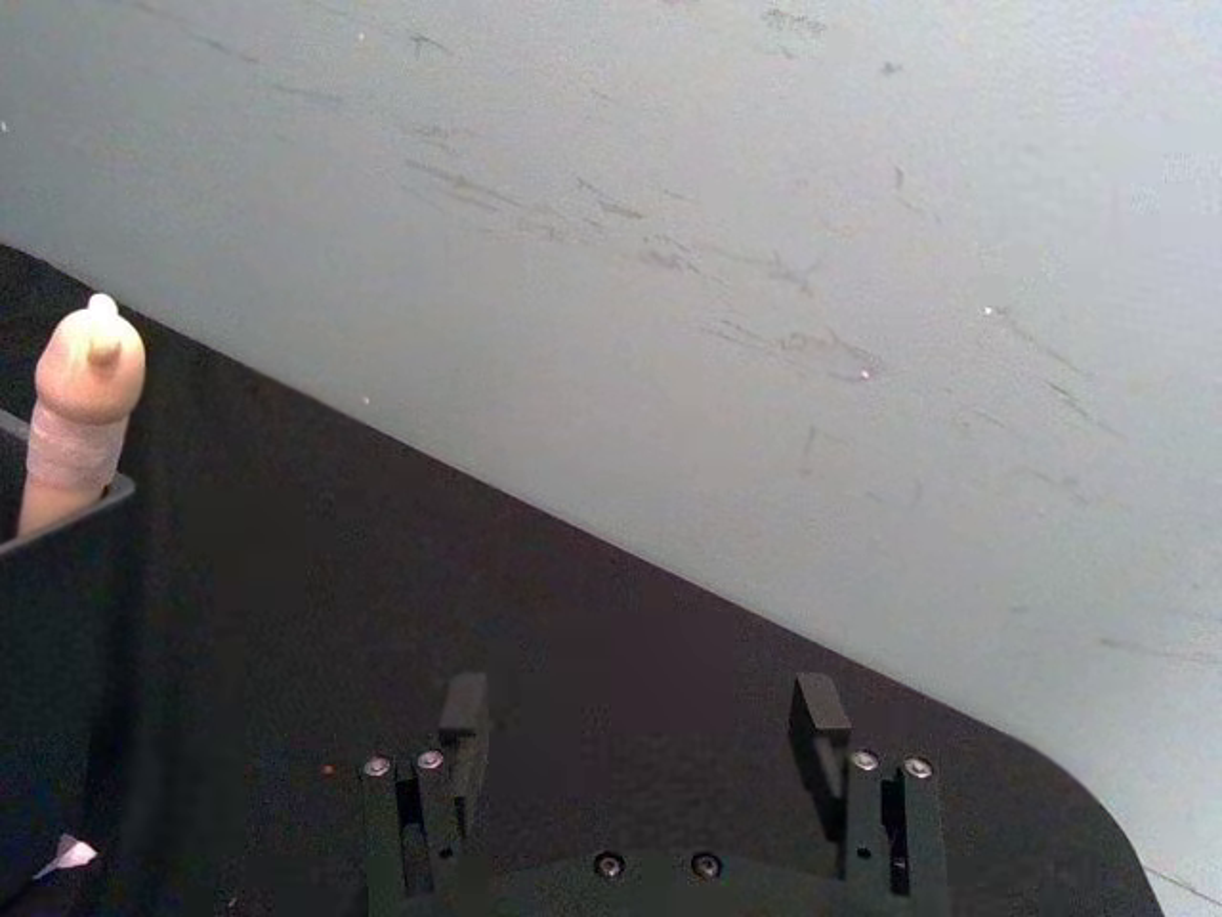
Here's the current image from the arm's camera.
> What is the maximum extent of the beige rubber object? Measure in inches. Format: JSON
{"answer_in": 1.8}
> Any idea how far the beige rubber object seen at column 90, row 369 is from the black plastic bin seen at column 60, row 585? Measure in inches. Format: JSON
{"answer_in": 1.9}
